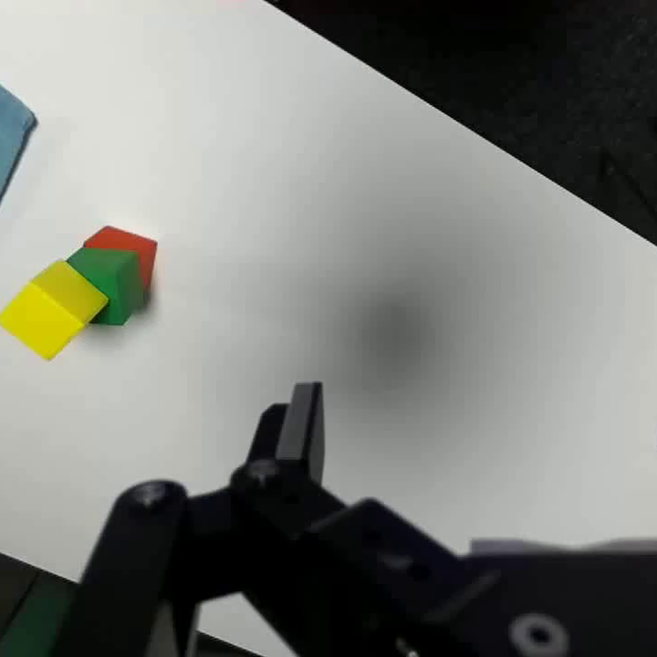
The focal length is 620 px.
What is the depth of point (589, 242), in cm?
57.2
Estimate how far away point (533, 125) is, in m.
1.245
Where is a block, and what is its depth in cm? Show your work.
Position in the image: (58, 302)
Edges: (20, 340), (83, 277)
Apparent size = √((83 − 20)² + (340 − 277)²) = 89 px
True size ≈ 6.5 cm
Depth = focal length × true size / apparent size = 620 × 6.5 / 89 = 45.3 cm
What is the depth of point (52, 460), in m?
0.728
